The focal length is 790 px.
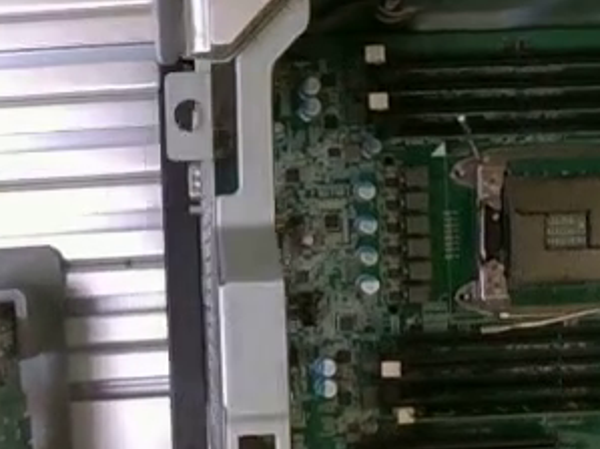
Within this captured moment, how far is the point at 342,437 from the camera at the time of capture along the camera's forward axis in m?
0.353

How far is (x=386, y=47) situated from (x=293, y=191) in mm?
75

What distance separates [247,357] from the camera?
0.200 meters

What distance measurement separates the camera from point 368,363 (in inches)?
14.03

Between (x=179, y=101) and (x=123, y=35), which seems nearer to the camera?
(x=179, y=101)

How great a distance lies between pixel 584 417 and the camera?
0.371 meters

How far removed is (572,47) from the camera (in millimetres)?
380

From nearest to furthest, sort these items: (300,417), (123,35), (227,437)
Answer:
1. (227,437)
2. (300,417)
3. (123,35)

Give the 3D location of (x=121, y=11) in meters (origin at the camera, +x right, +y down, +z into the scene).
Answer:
(-0.084, -0.101, 0.375)

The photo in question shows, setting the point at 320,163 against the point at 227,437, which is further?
the point at 320,163

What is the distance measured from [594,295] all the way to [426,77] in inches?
4.85

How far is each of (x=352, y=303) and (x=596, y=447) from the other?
129mm

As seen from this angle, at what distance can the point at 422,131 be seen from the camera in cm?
36.7

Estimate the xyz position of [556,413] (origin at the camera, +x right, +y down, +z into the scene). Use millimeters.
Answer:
(113, 85, 365)

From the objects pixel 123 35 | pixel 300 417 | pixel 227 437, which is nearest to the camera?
pixel 227 437

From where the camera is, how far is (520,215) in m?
0.370

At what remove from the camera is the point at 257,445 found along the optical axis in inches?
7.86

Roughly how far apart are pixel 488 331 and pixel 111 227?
0.583 ft

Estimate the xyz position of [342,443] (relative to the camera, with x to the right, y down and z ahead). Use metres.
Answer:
(0.019, 0.098, 0.353)

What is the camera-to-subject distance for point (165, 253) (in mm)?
353

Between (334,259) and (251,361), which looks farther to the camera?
(334,259)

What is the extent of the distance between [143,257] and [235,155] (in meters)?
0.162

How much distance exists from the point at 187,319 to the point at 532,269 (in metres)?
0.155
